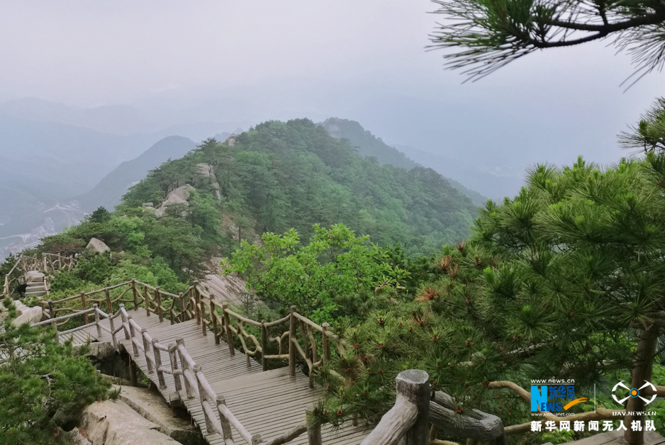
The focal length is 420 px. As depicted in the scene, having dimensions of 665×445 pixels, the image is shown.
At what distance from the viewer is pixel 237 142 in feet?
150

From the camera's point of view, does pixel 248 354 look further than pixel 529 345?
Yes

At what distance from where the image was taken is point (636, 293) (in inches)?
68.0

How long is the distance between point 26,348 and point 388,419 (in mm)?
4930

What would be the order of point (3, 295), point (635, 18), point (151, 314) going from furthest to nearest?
point (3, 295) > point (151, 314) > point (635, 18)

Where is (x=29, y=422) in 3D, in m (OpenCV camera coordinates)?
(-3.16, 2.09, 4.35)

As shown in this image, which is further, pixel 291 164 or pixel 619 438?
pixel 291 164

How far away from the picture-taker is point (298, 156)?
47.9 meters

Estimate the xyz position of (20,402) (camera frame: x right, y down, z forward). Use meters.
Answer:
(-3.11, 1.79, 4.15)

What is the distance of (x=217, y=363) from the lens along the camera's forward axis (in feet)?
20.0

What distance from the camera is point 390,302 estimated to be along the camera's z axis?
5371 mm

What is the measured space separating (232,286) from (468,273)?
58.7ft

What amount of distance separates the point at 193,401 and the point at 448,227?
4185cm

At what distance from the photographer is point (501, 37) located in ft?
4.70

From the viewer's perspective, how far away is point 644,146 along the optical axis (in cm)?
204

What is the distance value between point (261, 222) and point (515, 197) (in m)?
29.5

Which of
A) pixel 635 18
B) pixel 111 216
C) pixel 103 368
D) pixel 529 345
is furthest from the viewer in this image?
pixel 111 216

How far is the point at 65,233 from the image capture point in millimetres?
17938

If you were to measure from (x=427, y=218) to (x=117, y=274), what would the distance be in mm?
36482

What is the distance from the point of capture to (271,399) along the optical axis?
466cm

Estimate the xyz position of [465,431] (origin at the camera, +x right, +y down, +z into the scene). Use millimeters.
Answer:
(649, 1019, 2033)

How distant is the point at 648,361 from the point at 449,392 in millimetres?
1064

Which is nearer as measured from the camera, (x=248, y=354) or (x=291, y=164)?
(x=248, y=354)
